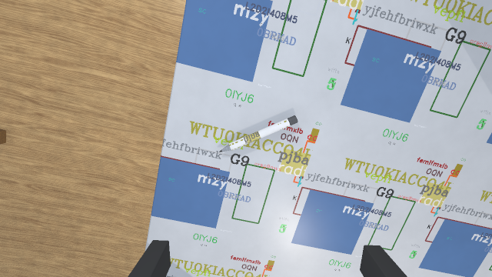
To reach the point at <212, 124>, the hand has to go left.
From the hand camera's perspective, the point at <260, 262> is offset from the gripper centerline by 27 centimetres down.
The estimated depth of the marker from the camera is 37 centimetres.
